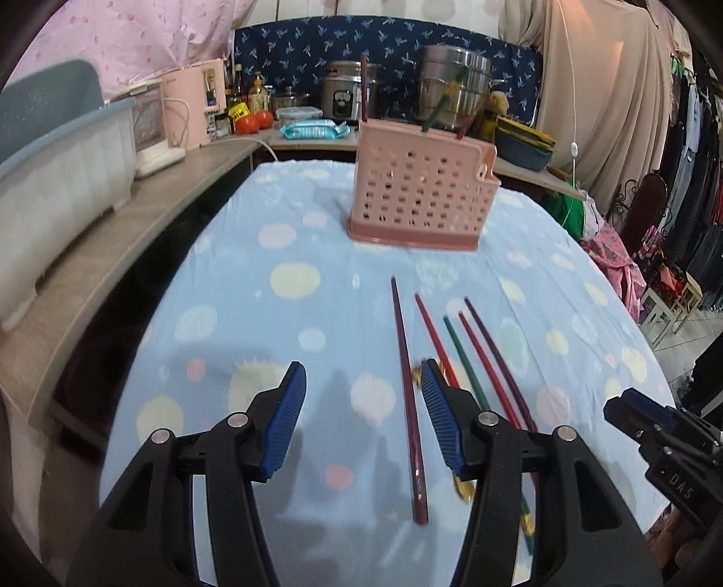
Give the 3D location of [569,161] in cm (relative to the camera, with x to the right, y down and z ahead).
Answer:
(104.7, -66.4, 99.2)

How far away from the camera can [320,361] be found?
8.69 inches

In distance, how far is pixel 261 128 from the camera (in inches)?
32.30

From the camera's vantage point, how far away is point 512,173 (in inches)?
27.52

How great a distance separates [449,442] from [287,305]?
21.4 cm

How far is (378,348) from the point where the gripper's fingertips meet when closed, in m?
0.108

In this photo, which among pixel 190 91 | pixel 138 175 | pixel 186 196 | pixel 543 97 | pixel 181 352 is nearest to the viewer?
pixel 181 352

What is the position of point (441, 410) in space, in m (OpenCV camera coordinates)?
(0.028, 0.041, 0.088)

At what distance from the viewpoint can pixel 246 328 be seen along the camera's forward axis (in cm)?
23.5

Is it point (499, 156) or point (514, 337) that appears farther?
point (499, 156)

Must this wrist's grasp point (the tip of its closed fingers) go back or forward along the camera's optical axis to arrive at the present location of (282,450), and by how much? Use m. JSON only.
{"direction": "back", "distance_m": 0.062}

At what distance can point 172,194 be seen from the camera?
1.133 ft

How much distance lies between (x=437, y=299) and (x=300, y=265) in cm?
15.4

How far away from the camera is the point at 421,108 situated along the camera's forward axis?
82.2 cm

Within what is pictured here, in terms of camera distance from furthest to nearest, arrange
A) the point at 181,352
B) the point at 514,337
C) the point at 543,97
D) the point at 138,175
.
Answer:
the point at 543,97 > the point at 138,175 > the point at 514,337 > the point at 181,352

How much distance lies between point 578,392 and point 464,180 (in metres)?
0.271

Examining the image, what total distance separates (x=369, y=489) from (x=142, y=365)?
0.720 ft

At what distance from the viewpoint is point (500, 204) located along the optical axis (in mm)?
523

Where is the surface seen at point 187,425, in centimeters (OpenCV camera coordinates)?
(-13.2, 10.0, 16.2)

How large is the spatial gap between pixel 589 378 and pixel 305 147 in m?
0.779

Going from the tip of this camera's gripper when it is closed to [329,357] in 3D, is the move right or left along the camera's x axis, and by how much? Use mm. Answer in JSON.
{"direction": "left", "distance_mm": 27}

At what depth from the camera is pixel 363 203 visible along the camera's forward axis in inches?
12.50

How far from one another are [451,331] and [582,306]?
234 mm

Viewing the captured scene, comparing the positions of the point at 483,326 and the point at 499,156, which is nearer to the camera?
the point at 483,326

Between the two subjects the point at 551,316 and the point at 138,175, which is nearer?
the point at 551,316

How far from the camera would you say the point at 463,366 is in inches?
8.99

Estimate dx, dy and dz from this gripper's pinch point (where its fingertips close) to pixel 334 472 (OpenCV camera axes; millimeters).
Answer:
(-18, 85, 27)
